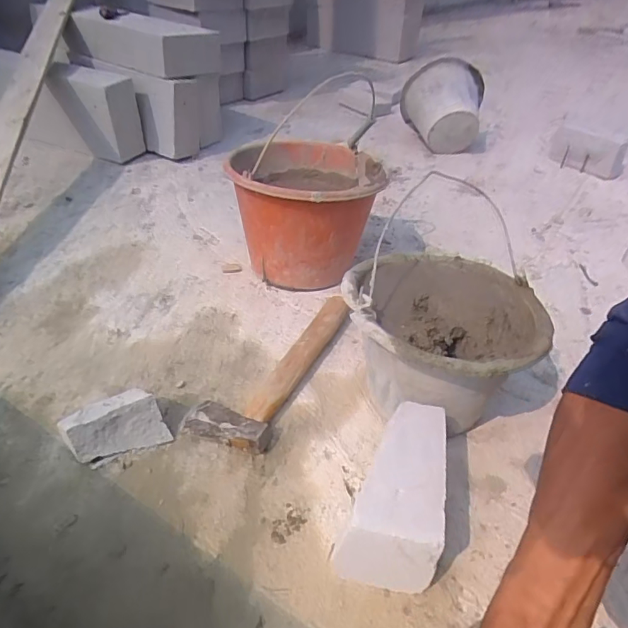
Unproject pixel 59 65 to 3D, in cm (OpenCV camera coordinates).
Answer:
(-78.4, -76.4, 151.0)

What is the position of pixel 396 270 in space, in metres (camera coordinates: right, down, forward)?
(0.114, -0.060, 0.676)

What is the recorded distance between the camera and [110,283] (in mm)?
915

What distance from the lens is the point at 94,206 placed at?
119.6cm

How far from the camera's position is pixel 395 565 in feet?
1.444

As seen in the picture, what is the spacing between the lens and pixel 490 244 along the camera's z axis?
107.8 cm

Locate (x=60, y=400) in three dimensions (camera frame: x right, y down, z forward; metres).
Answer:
(-0.347, 0.118, 0.672)

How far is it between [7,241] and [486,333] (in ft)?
3.214

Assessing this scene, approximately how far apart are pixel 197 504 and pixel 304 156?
0.673 metres

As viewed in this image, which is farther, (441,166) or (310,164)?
(441,166)

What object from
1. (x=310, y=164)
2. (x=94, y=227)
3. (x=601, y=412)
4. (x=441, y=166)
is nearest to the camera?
(x=601, y=412)

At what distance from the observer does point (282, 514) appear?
21.10 inches

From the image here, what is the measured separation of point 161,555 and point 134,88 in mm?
1248

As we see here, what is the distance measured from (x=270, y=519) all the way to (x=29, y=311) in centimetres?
57.4

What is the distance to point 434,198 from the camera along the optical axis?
1243 millimetres

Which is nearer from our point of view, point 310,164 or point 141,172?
point 310,164

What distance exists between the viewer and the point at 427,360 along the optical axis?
1.635 ft

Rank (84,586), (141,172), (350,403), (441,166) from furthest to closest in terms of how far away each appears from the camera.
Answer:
(441,166), (141,172), (350,403), (84,586)

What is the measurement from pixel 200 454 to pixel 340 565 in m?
0.220

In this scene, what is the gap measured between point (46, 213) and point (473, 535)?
112.3 centimetres

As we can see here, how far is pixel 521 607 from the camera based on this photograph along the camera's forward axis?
30.5 centimetres

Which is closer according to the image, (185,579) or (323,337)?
(185,579)

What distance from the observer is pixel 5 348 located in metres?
0.750
